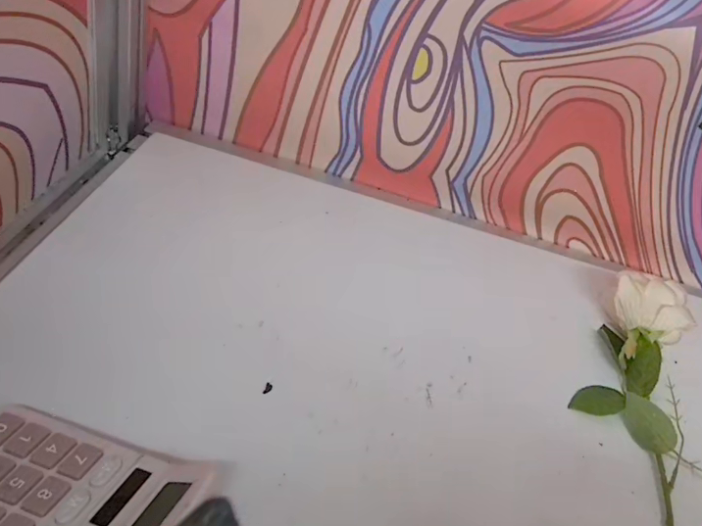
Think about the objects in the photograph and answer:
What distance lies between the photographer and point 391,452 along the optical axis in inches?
19.32

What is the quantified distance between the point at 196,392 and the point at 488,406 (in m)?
0.207

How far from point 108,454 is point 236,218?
0.236 m

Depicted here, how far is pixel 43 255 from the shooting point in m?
0.581

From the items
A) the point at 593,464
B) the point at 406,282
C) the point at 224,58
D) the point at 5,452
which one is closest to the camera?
the point at 5,452

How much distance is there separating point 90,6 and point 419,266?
0.365m

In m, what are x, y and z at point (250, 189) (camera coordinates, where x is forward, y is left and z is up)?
(0.672, 0.085, 0.068)

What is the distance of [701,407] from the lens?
1.801ft

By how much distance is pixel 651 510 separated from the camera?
18.74 inches

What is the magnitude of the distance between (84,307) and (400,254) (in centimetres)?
24.3

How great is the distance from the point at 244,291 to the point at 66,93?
253 mm

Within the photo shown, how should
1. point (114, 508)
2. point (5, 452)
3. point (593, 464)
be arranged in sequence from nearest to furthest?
point (114, 508) < point (5, 452) < point (593, 464)

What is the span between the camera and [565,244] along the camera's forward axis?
709 mm

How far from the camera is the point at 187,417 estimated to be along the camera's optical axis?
497 millimetres

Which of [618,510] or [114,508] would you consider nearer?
[114,508]

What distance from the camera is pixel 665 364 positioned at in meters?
0.579

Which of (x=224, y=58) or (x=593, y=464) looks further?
(x=224, y=58)

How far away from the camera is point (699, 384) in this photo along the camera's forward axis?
1.866 feet

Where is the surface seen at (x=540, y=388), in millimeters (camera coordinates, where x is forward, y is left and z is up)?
(545, -159, -99)

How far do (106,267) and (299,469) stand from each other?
21.9cm

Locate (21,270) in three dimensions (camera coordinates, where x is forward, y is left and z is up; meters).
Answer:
(0.569, 0.221, 0.001)

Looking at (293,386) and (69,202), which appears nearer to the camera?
(293,386)

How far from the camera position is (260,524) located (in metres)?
0.451
